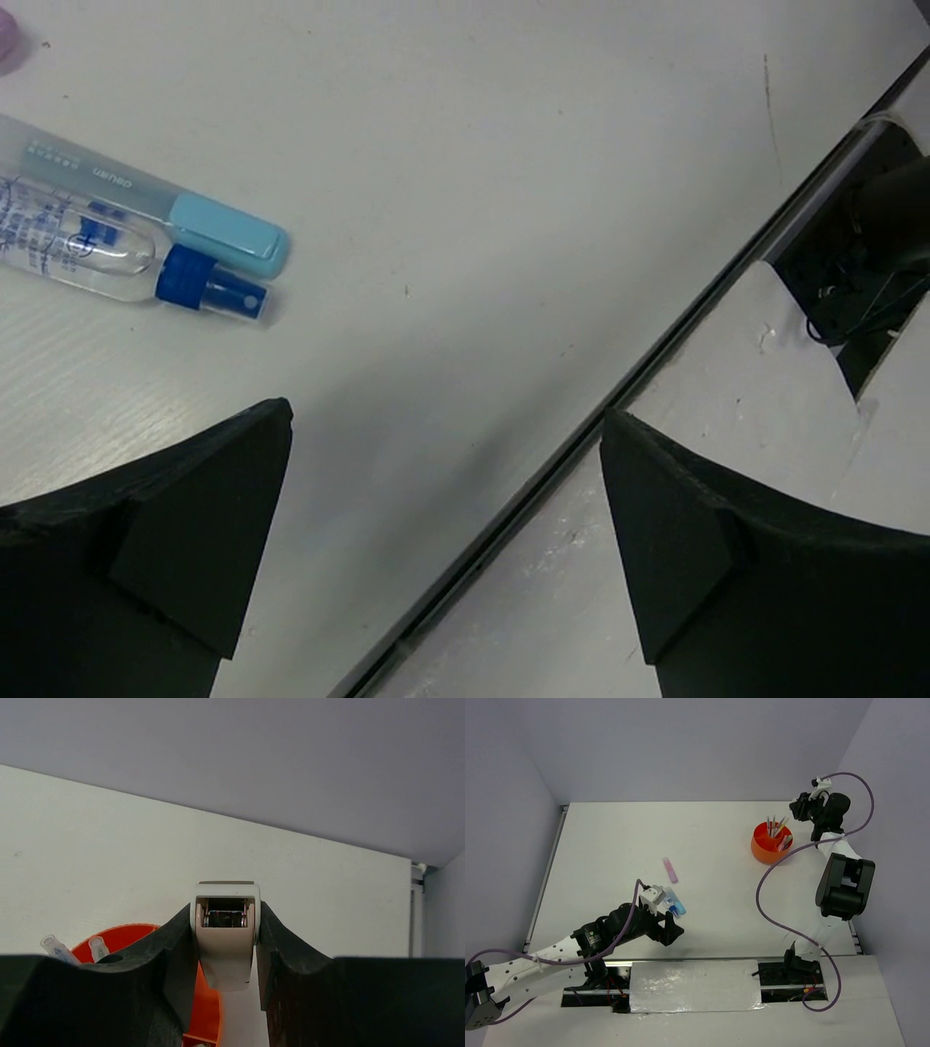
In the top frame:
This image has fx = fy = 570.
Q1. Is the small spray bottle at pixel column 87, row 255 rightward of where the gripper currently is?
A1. No

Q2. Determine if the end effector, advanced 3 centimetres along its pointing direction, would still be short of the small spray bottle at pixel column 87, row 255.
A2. Yes

